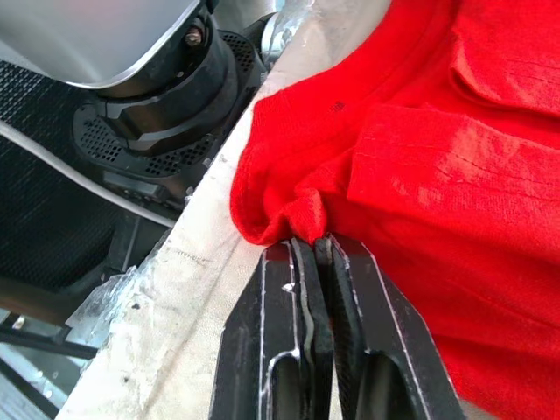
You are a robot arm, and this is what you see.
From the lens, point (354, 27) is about 16.9 centimetres away.
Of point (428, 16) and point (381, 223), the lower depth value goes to point (381, 223).
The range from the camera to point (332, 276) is 7.7 centimetres.
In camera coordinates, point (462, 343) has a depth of 8.8 centimetres.
